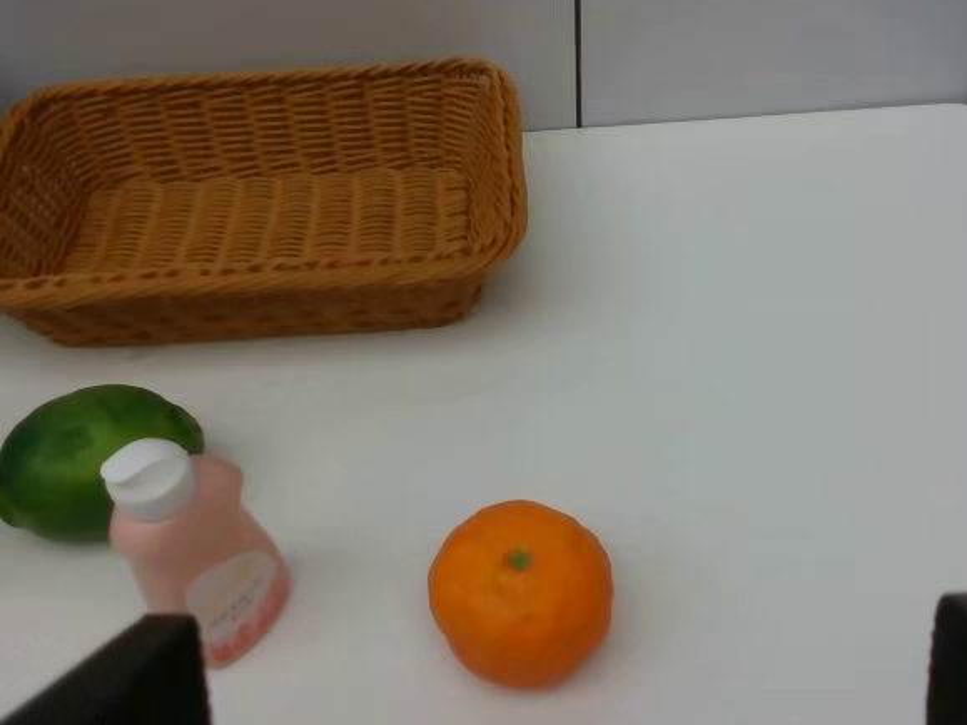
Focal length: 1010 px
The along-axis distance from the fingertips to the green round fruit works out to 28.3 cm.
The forward distance from the fingertips along the gripper's axis to the pink bottle is 22.9 cm.
Along the tool axis, the orange sits beyond the tool tip by 22.3 cm.
Relative to the end effector, the pink bottle falls on the left.
Measured sideways from the fingers, the position of the orange is 0.2 cm to the left.
To be in line with the green round fruit, the fingertips should slide 19.5 cm to the left.
